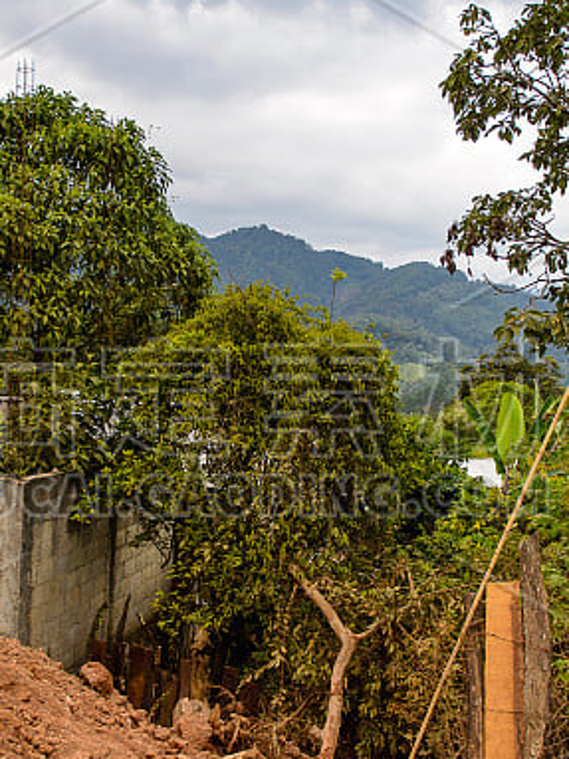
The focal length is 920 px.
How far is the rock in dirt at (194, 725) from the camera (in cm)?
602.9
